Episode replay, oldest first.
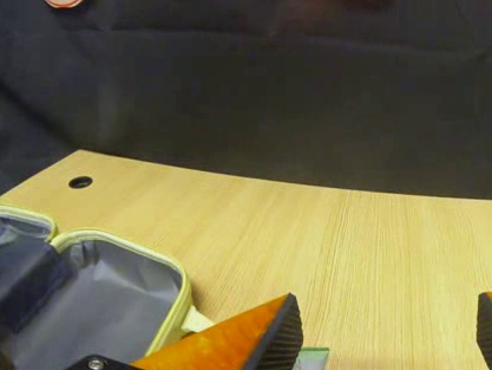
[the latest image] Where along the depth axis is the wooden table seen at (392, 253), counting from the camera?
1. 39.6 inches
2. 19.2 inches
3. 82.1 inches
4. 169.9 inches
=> 2.
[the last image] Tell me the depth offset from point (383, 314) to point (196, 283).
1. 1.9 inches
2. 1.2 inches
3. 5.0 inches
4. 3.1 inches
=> 4.
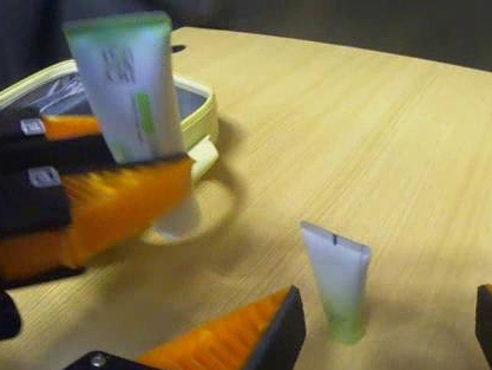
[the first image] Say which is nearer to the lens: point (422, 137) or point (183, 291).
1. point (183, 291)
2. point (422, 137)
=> 1.
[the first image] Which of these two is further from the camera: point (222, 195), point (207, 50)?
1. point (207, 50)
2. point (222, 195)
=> 2.
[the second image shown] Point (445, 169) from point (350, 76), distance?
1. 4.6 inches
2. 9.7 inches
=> 2.
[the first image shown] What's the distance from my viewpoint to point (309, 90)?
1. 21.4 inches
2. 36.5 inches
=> 1.
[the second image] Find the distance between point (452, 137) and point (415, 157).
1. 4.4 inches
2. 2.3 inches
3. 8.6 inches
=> 2.
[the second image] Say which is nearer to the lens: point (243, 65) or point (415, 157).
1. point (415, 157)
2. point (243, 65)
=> 1.
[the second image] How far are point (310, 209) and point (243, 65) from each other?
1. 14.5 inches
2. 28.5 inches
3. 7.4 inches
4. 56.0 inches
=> 1.
